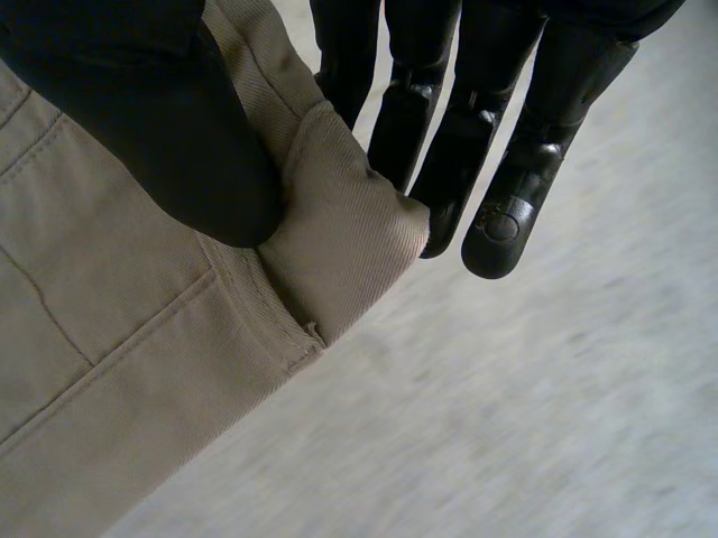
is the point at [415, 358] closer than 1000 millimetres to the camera Yes
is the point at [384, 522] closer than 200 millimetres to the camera No
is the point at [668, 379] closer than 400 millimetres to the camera No
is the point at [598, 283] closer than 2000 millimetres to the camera Yes
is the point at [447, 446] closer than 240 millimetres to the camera No
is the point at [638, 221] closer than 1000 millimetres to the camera Yes
